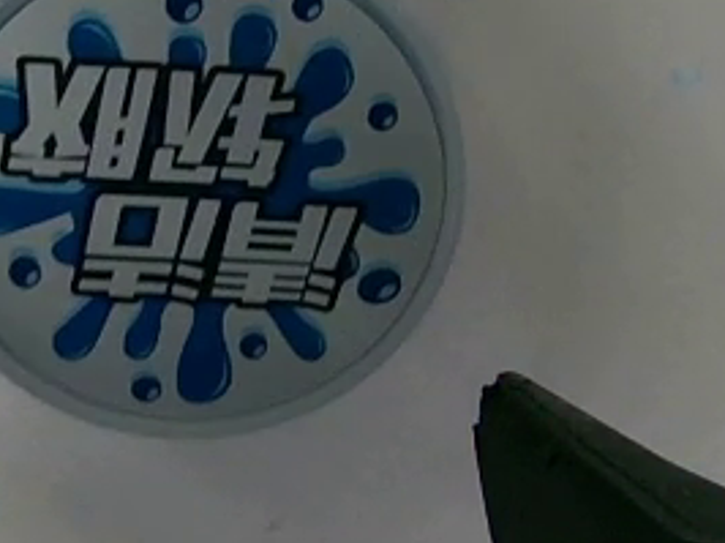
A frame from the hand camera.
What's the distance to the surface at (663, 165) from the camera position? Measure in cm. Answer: roughly 20.8 centimeters
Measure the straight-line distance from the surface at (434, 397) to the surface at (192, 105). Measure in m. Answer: roughly 0.120 meters
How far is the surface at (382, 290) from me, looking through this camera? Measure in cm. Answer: roughly 12.8 centimeters
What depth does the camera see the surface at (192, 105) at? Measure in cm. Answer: roughly 11.5 centimeters
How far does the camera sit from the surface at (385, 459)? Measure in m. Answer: roughly 0.227 meters
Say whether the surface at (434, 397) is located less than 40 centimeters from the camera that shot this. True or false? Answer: true
